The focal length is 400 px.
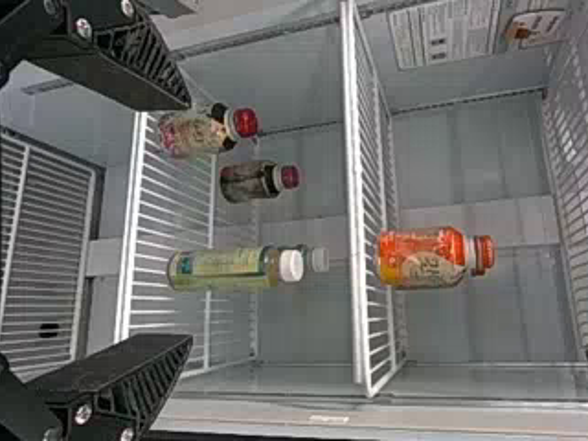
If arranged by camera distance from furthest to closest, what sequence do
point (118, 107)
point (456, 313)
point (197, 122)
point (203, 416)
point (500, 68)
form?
point (118, 107), point (456, 313), point (500, 68), point (197, 122), point (203, 416)

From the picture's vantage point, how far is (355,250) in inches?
15.51

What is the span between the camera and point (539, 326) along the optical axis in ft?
2.08

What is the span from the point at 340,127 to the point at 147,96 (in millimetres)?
684

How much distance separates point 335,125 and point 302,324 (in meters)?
0.40

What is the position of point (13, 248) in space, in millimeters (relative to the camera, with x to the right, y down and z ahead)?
(-550, 56, 845)

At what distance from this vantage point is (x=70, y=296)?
93.6 cm

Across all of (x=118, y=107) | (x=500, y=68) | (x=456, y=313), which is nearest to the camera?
(x=500, y=68)

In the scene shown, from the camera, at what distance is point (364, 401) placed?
0.37 metres

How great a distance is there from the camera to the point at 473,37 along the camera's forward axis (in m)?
0.54

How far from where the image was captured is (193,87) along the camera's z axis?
2.159 ft

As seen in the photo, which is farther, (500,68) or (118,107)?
(118,107)

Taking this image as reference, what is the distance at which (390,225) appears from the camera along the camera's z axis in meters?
0.63

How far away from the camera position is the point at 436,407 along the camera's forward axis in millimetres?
338

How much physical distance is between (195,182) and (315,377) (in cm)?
35.6

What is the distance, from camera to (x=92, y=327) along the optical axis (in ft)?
3.16

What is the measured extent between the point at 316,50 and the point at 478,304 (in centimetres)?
50.2

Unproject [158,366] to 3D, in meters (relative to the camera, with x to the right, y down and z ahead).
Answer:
(-0.049, 0.054, 0.152)

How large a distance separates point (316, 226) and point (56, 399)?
2.211ft

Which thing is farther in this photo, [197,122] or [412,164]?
[412,164]

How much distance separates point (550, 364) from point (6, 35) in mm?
712

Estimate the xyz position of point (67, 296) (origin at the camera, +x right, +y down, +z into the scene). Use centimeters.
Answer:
(-49.6, 16.8, 93.1)

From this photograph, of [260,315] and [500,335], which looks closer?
[500,335]
